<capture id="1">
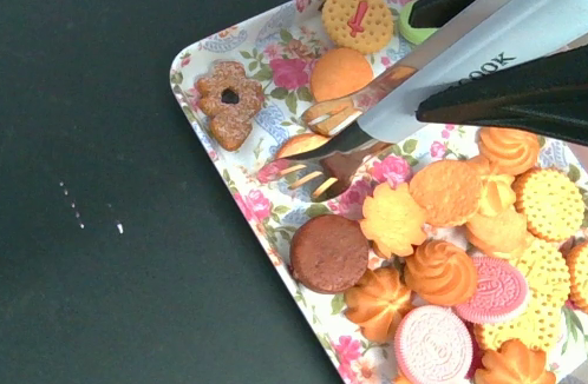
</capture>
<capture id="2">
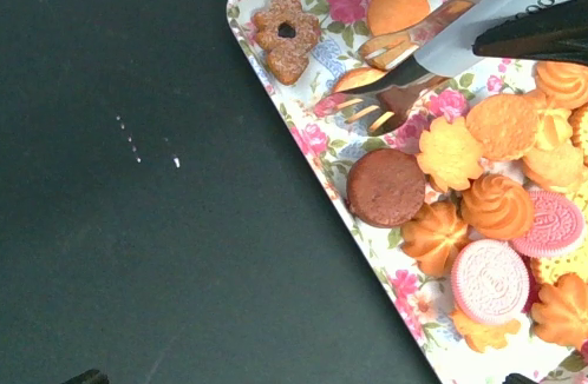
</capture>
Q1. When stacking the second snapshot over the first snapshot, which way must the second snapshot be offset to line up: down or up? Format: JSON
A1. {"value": "down"}

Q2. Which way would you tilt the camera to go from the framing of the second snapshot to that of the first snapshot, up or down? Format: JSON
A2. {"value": "up"}

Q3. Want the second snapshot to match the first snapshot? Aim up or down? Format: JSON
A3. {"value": "up"}

